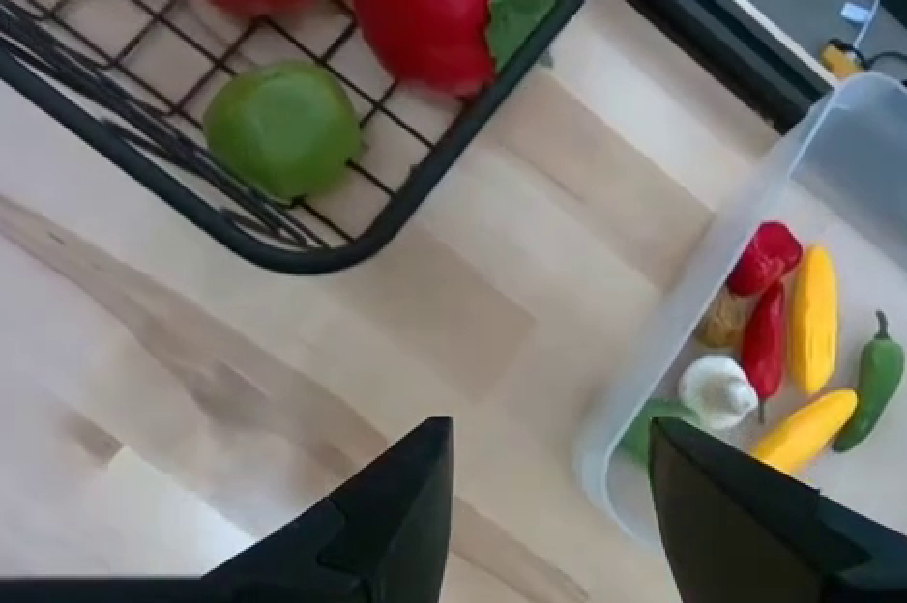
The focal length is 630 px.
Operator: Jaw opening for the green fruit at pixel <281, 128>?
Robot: About 0.049 m.
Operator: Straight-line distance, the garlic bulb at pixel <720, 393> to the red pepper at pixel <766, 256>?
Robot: About 0.059 m.
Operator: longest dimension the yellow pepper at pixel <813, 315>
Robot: About 0.064 m.
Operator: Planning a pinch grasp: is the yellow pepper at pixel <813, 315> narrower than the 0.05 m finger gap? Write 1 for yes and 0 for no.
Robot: 1
